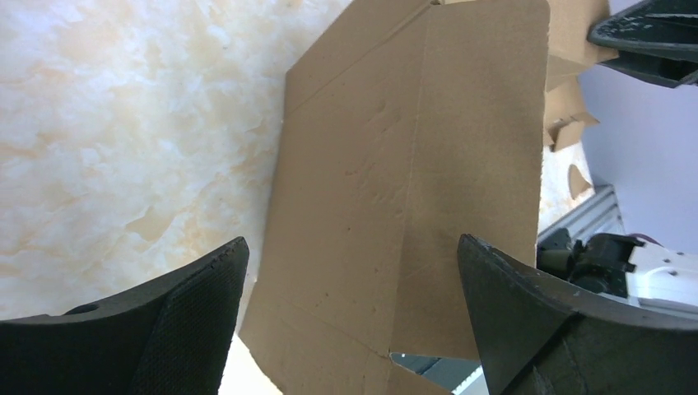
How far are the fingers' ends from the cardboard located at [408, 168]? 4.9 centimeters away.
